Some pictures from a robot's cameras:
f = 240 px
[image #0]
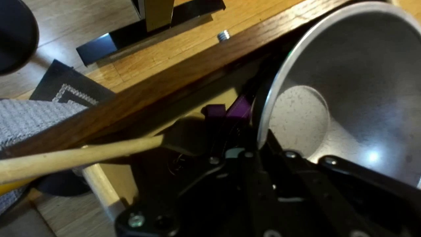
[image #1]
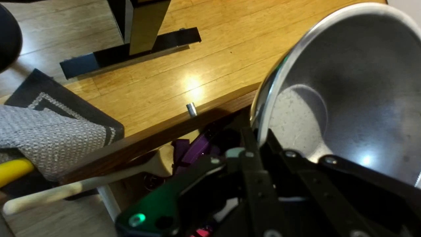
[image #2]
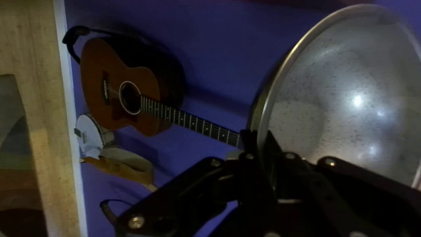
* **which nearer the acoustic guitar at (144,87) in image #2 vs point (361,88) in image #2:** point (361,88) in image #2
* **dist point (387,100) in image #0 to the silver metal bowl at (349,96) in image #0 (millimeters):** 32
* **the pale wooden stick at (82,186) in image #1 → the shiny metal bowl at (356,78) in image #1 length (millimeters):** 291
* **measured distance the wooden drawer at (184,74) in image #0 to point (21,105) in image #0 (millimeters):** 1008
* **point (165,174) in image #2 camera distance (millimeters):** 1103
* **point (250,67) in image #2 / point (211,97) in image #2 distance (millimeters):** 181
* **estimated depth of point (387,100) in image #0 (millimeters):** 221
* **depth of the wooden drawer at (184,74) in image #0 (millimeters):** 155
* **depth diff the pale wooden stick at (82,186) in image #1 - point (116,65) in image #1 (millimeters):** -842
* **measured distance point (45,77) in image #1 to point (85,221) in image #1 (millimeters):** 694
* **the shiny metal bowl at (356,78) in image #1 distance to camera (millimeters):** 233
